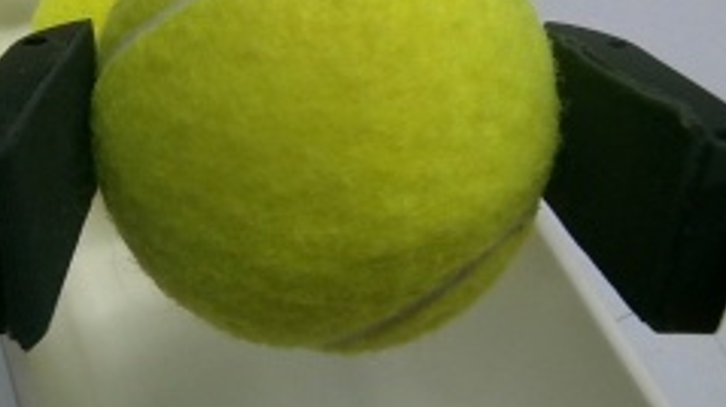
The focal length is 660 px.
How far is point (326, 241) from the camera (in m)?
0.080
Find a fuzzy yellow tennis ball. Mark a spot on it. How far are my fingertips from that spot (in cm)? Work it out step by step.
Where the fingertips would meet: pixel (302, 96), depth ≈ 10.8 cm
Fuzzy yellow tennis ball: pixel (329, 107), depth ≈ 7.8 cm
Ahead = object depth - fingertip depth = 7.8 - 10.8 = -3.0 cm
Right of the fingertips ≈ 0.2 cm
Down from the fingertips ≈ 0.3 cm
Total distance = √(ahead² + right² + down²) = √((-3.0)² + 0.2² + 0.3²) = 3.0 cm
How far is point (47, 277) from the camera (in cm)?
8.5
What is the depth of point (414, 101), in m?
0.079
